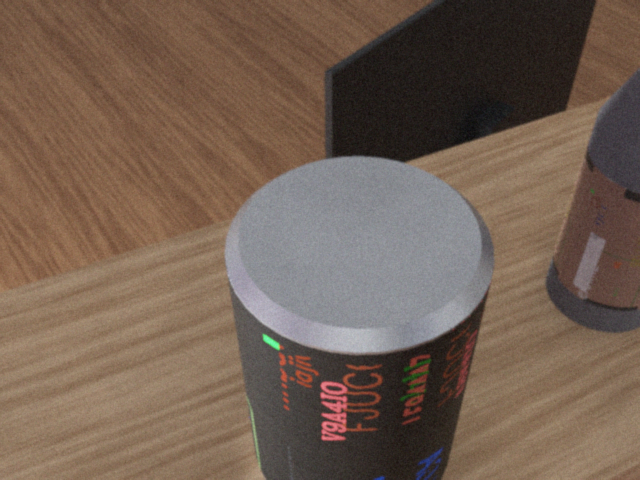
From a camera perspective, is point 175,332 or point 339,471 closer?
point 339,471

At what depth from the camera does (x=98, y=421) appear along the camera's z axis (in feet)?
0.918

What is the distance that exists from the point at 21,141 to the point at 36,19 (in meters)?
0.452

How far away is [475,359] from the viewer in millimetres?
298

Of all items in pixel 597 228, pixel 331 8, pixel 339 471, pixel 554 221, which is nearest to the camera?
pixel 339 471

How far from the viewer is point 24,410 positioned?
284 millimetres

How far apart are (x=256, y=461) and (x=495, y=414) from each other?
0.094 meters

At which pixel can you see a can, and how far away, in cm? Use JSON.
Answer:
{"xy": [357, 318], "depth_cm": 17.5}

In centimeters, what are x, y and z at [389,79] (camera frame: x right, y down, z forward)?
(6.2, -14.4, 64.2)

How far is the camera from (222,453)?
270 mm

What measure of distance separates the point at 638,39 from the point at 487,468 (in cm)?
145.9

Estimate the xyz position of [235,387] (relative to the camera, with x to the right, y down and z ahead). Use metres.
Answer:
(-0.034, 0.060, 0.290)

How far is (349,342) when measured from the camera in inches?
6.79

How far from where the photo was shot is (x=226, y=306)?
1.049ft

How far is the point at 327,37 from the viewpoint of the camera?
151.6 cm

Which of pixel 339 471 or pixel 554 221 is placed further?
pixel 554 221

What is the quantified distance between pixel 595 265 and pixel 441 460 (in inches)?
4.13

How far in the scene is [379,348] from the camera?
0.566 feet
